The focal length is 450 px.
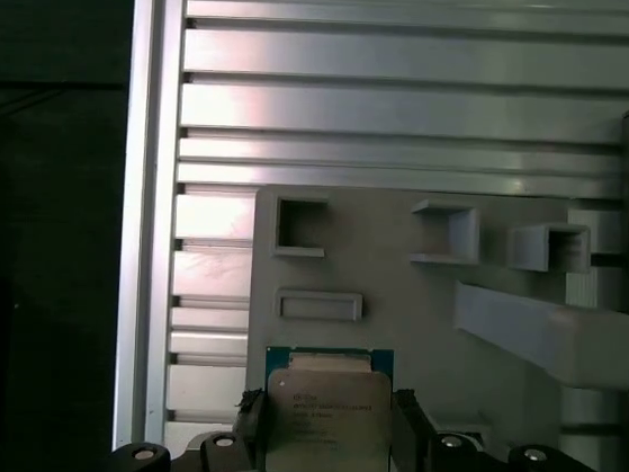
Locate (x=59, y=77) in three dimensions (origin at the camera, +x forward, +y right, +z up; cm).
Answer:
(114.8, -67.8, 42.1)

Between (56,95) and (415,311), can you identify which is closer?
(415,311)

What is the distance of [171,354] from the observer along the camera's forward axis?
12.29 inches

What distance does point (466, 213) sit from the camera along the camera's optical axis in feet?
0.920

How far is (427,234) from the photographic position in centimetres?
31.1

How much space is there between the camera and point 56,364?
3.670 ft

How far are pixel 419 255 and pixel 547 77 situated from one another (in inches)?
6.56

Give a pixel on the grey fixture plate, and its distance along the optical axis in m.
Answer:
[393, 283], 0.309 m

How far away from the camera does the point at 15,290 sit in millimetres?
1122

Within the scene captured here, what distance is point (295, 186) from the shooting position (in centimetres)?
31.6

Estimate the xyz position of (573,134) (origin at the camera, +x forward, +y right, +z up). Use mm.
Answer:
(322, 185, 73)

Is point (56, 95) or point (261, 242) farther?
point (56, 95)

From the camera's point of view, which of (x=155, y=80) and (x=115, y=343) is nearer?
(x=155, y=80)

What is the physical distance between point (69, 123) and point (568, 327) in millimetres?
1265

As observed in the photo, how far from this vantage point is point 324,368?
6.08 inches

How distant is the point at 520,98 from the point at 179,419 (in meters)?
0.333

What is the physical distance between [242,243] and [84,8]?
1181 millimetres

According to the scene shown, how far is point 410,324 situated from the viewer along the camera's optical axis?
30.9 centimetres
